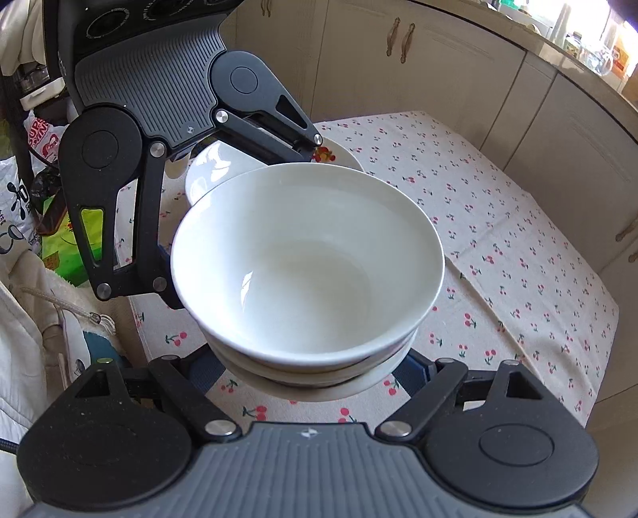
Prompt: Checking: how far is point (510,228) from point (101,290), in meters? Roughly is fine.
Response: 0.45 metres.

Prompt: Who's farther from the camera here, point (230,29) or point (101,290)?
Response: Point (230,29).

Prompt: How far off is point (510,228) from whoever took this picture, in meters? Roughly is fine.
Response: 0.35 metres.

